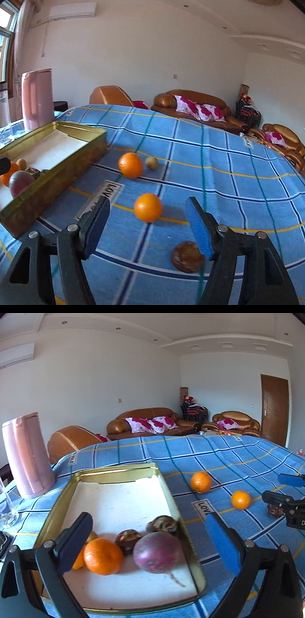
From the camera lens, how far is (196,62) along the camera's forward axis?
8.663ft

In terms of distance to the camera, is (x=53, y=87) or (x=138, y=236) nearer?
(x=138, y=236)

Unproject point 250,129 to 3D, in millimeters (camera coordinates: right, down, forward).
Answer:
(2469, -627, 3014)

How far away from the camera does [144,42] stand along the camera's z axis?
6.815ft

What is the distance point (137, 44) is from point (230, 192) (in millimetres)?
2741

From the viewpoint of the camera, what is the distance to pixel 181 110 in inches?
91.82

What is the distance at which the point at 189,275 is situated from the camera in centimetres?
11.2

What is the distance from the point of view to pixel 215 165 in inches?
12.47

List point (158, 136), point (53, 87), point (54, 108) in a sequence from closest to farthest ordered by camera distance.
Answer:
point (158, 136) < point (54, 108) < point (53, 87)

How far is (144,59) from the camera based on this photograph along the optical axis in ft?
7.420

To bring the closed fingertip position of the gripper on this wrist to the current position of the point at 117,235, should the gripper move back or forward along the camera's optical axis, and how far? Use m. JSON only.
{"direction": "forward", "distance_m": 0.025}

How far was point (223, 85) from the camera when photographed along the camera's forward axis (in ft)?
10.486

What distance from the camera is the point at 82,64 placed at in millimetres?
1865

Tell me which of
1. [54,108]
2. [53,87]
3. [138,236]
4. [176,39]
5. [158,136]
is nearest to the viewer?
[138,236]

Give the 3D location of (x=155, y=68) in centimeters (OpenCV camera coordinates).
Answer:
(7.9, -161.4, 242.5)

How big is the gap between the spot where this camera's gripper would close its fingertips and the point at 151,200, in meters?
0.052

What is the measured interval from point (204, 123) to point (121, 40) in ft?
6.790

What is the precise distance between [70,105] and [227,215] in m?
2.646

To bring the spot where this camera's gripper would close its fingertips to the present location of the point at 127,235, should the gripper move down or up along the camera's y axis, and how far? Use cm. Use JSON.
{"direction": "down", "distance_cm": 5.7}

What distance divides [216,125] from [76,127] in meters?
2.536

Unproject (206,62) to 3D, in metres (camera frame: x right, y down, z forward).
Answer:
(1.276, -2.122, 2.708)

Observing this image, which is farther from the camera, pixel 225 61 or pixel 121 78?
pixel 225 61

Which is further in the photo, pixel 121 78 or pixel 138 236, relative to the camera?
pixel 121 78

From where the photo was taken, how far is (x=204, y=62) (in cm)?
270.2

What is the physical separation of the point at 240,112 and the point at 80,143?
4.031 m

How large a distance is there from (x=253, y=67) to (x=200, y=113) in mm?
2948

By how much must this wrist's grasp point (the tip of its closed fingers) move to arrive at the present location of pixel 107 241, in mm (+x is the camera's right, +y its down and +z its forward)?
(-49, 61, 15)
